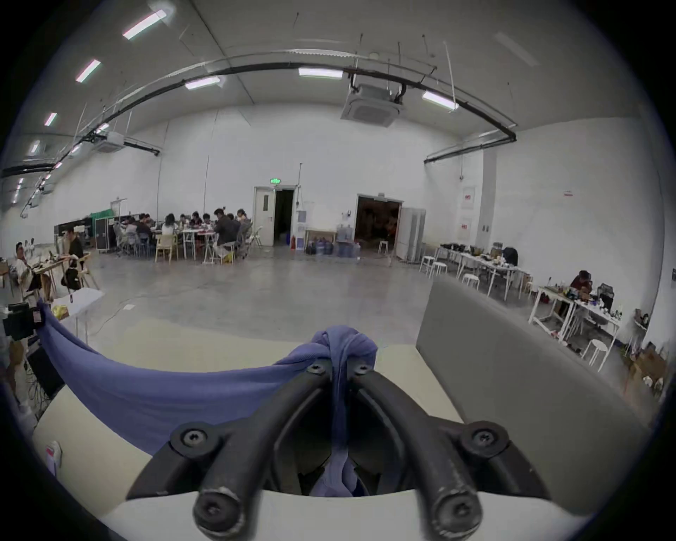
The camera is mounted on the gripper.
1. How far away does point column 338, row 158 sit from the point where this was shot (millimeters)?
6036
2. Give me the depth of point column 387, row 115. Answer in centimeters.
289.9
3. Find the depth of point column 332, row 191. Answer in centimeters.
632.7
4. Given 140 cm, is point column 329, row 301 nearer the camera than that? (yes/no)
No
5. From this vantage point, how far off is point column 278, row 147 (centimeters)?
568.9
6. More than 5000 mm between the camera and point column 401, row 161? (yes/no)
Yes
